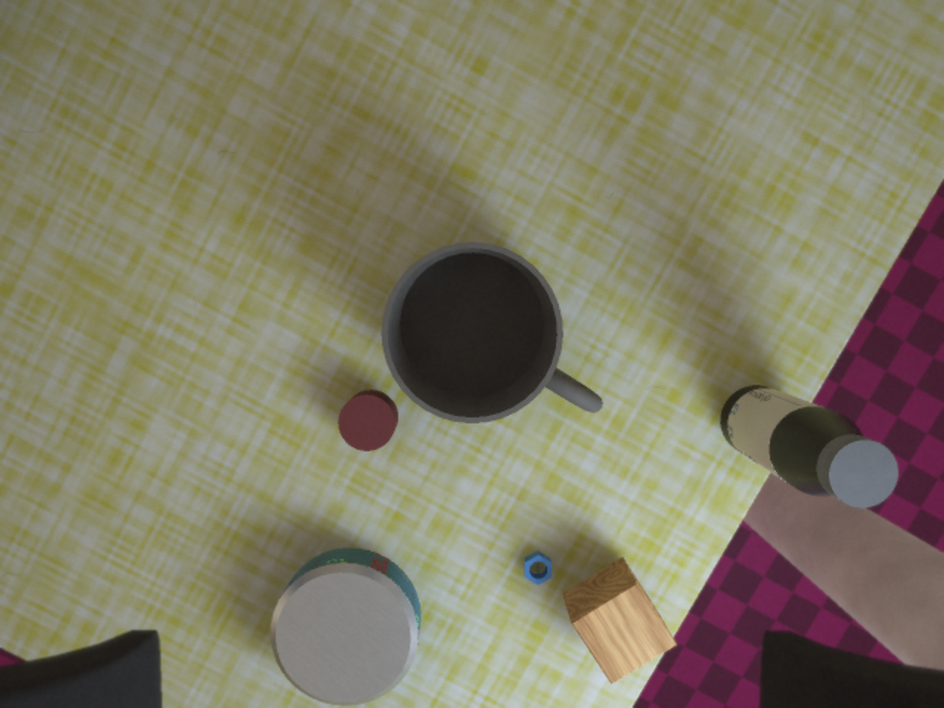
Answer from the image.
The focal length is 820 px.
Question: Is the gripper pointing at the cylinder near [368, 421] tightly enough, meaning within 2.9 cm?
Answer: No

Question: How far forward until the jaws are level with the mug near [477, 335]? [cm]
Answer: 36.0 cm

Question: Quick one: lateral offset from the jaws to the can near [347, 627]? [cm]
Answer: 6.6 cm left

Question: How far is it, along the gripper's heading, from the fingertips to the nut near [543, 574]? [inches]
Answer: 14.1 in

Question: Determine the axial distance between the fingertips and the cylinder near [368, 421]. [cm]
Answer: 34.2 cm

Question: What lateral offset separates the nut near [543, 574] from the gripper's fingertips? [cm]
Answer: 4.8 cm right

